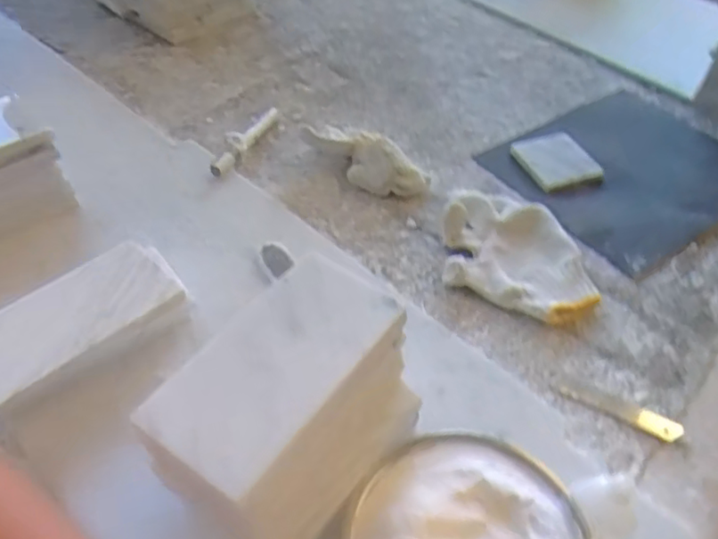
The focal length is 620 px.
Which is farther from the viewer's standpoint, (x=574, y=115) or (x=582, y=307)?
(x=574, y=115)

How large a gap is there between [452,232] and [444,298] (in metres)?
0.074

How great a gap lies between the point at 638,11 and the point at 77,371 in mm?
971

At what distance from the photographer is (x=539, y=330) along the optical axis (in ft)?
1.800

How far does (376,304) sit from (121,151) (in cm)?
42.3

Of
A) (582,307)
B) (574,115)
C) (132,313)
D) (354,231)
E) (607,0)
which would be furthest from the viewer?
(607,0)

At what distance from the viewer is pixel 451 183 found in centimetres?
67.5

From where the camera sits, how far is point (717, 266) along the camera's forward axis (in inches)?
23.96

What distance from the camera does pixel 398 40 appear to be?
85.9 centimetres

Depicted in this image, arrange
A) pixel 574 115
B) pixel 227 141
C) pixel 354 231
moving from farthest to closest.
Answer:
pixel 574 115, pixel 227 141, pixel 354 231

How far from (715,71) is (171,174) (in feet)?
2.128

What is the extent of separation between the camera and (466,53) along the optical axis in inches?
34.10

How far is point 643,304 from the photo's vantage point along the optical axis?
57.6cm

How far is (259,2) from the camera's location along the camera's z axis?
2.955 feet

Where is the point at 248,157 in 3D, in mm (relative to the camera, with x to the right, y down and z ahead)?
(-120, -122, 679)

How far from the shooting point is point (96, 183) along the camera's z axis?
2.076ft

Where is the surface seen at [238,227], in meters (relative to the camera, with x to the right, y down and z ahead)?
(-0.117, -0.040, 0.603)

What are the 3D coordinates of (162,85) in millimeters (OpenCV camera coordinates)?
(-242, -226, 768)

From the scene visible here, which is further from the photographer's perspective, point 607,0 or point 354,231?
point 607,0

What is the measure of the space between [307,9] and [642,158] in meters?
0.527

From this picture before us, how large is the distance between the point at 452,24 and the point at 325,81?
24.0 centimetres

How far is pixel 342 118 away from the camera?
0.752 m
